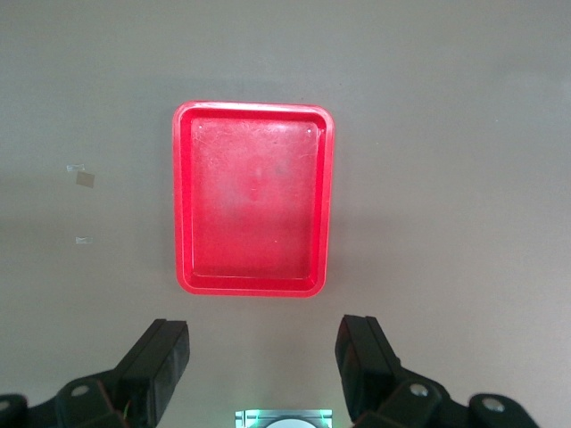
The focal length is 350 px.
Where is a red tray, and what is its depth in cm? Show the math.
Pixel: (254, 162)
Endpoints: (247, 295), (254, 104)
Size in the image = sqrt((254 - 247)^2 + (295 - 104)^2) = 191 px
Real size ≈ 33.1 cm
Depth = focal length * real size / size in the image = 350 * 33.1 / 191 = 60.7 cm
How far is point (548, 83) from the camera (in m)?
0.582
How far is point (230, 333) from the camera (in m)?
0.664
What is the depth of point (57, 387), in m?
0.682
